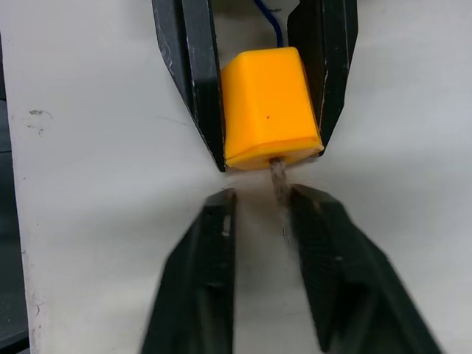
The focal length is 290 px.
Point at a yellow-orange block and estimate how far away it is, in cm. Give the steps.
Pixel: (269, 114)
Edges: (254, 50), (274, 156)
Size in pixels = √((274 − 254)² + (156 − 50)²) = 108 px
Real size ≈ 3.1 cm
Depth = focal length × real size / size in pixels = 290 × 3.1 / 108 = 8.3 cm
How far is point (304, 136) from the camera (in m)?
0.080
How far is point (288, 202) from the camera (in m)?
0.098
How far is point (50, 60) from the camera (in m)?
0.104
